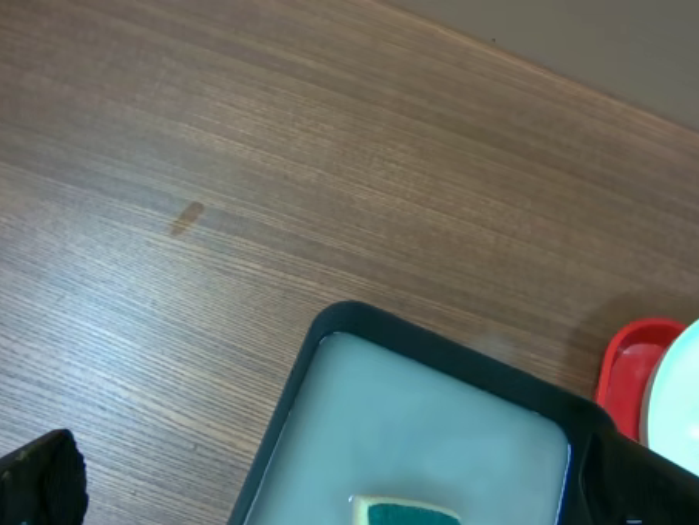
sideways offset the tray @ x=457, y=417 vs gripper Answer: For the tray @ x=457, y=417: 0.076 meters to the right.
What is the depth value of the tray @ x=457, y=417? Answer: It's roughly 0.307 meters from the lens.
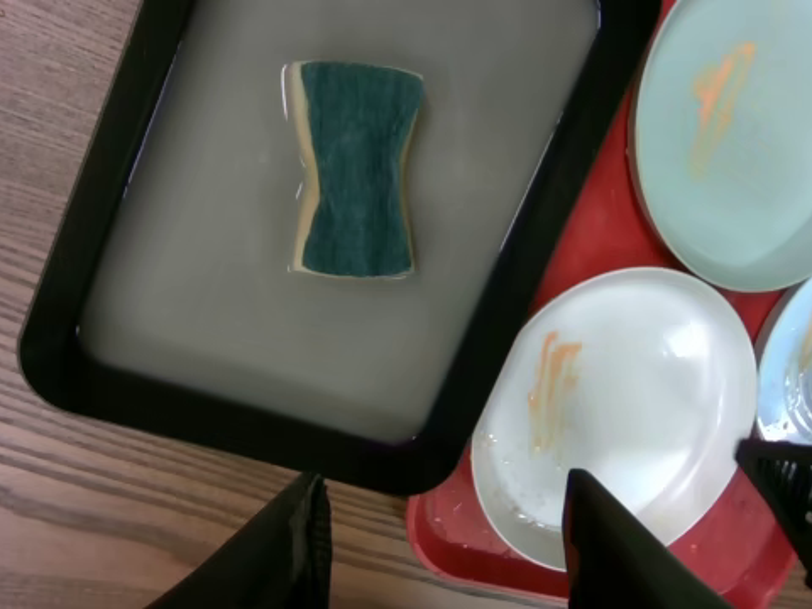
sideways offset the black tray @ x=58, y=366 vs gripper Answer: For the black tray @ x=58, y=366: 0.158 meters to the left.
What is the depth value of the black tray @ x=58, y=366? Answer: It's roughly 0.222 meters from the lens.
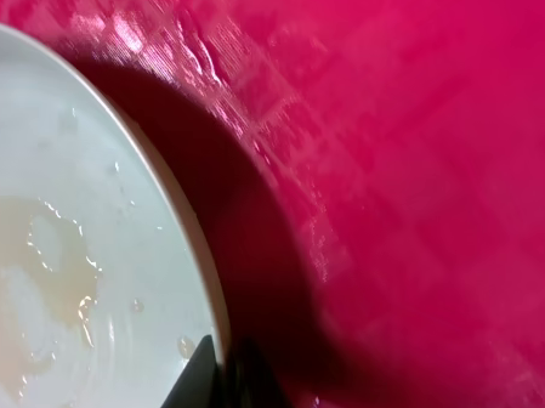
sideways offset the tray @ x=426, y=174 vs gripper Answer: For the tray @ x=426, y=174: 0.039 meters to the right.
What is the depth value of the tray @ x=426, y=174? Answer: It's roughly 0.077 meters from the lens.
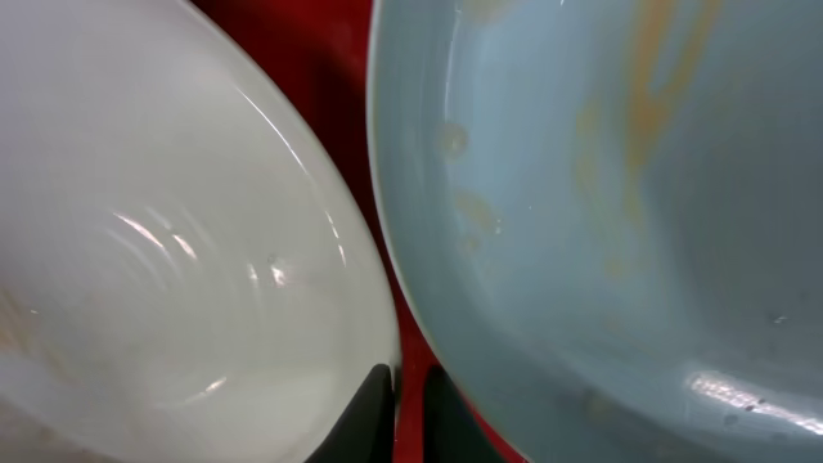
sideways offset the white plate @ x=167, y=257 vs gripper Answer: For the white plate @ x=167, y=257: 0.069 meters to the left.
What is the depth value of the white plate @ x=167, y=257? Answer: It's roughly 0.118 meters from the lens.
